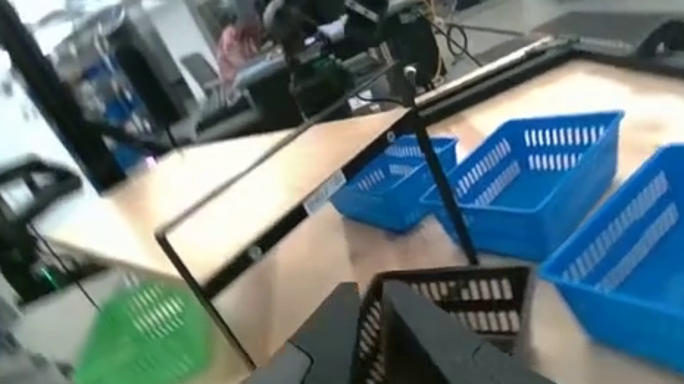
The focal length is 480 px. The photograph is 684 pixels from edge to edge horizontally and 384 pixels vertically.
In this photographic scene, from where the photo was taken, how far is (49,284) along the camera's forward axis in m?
0.816

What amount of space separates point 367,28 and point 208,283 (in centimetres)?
44.0

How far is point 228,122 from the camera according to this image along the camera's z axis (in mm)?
1181

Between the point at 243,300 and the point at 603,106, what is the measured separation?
19.10 inches

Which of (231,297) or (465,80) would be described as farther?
(465,80)

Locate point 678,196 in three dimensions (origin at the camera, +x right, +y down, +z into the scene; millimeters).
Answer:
(242, 3, 349)

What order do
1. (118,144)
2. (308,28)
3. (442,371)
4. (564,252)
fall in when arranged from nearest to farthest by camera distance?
(442,371), (564,252), (308,28), (118,144)

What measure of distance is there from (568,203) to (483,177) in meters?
0.115

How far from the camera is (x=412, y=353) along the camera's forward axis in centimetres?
8.3

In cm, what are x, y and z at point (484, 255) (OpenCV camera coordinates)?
(12.6, 5.6, 42.6)

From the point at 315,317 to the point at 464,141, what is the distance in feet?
2.061

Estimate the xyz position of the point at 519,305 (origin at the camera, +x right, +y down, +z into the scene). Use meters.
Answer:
(0.114, 0.073, 0.306)

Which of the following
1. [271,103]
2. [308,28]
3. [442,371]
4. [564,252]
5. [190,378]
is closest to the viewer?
[442,371]

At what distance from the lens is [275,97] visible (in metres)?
1.134

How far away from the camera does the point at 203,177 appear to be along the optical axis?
18.04 inches

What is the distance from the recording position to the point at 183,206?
1.310ft

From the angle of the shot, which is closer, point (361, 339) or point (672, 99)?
point (361, 339)

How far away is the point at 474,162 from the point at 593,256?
0.602 ft

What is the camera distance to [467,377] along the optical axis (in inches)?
2.50

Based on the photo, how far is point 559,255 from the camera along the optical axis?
0.961 feet

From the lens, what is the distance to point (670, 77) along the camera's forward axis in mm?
565

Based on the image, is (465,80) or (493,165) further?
(465,80)

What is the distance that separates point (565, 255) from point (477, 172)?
7.52 inches
